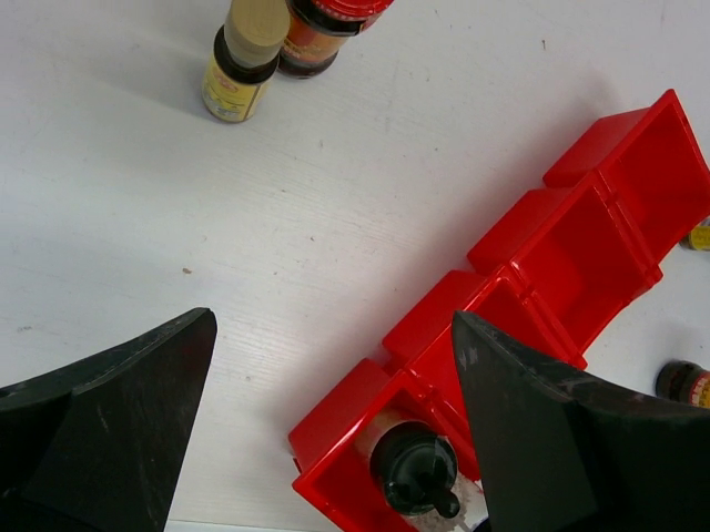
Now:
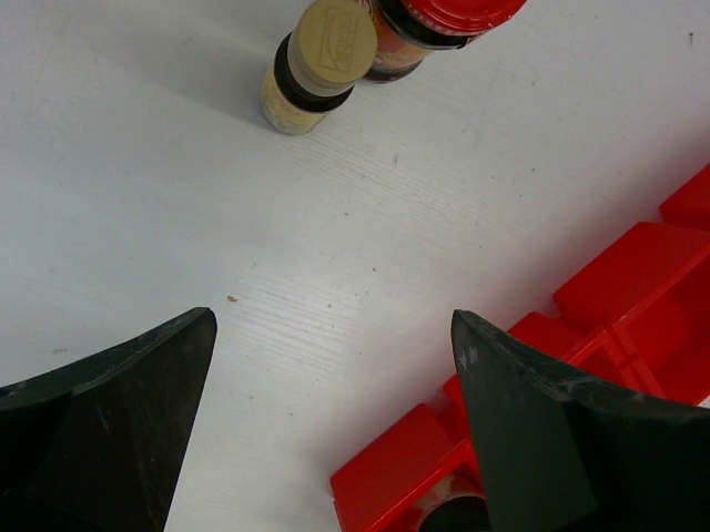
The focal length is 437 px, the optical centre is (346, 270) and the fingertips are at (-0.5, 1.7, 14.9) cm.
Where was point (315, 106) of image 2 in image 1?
[249, 79]
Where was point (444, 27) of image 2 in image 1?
[340, 13]
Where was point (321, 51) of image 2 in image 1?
[247, 23]
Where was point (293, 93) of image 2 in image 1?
[231, 68]
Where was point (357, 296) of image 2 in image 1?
[299, 263]
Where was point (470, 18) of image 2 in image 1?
[361, 6]
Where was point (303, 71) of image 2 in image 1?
[238, 41]
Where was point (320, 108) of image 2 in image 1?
[253, 80]
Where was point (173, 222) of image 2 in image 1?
[129, 203]
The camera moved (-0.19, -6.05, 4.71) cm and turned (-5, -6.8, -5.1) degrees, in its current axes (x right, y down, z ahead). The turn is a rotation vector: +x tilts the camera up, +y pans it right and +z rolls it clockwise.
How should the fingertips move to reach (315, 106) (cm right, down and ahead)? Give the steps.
Same point in image 1: (249, 79)
Lens distortion: small
Without the rotation = (249, 79) rotated by (5, 6.8, 5.1) degrees = (319, 30)
Shift in y = 30 - 106 = -76 px
Pixels from centre = 30 - 270 = -240 px
Depth = (focal length · move down - pixels from centre · move ahead) / shift = (437 · (-6.05) - (-240) · 4.71) / (-76) = (-2643.85 - (-1130.4)) / (-76) = -1513.45 / (-76) = 19.9 cm
Right of the camera = (x - centre x) · depth / focal length = (315 - 346) · 19.9 / 437 = -1.4 cm
Down from the camera = (y - centre y) · depth / focal length = (106 - 270) · 19.9 / 437 = -7.5 cm
Offset = (right, down, depth) - fingertips = (-1.4, -7.5, 19.9) - (-0.5, 1.7, 14.9) = (-0.9, -9.2, 5.0) cm
Between the fingers? no
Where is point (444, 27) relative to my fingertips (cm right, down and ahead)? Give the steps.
Same point in image 1: (340, 13)
Lens distortion: small
Without the rotation = (340, 13) rotated by (5, 6.8, 5.1) degrees = (419, -41)
Shift in y = -41 - 27 = -68 px
Pixels from centre = -41 - 270 = -311 px
Depth = (focal length · move down - pixels from centre · move ahead) / shift = (437 · (-6.05) - (-311) · 4.71) / (-68) = (-2643.85 - (-1464.81)) / (-68) = -1179.04 / (-68) = 17.3 cm
Right of the camera = (x - centre x) · depth / focal length = (444 - 346) · 17.3 / 437 = 3.9 cm
Down from the camera = (y - centre y) · depth / focal length = (27 - 270) · 17.3 / 437 = -9.6 cm
Offset = (right, down, depth) - fingertips = (3.9, -9.6, 17.3) - (-0.5, 1.7, 14.9) = (4.4, -11.3, 2.4) cm
Between the fingers? no
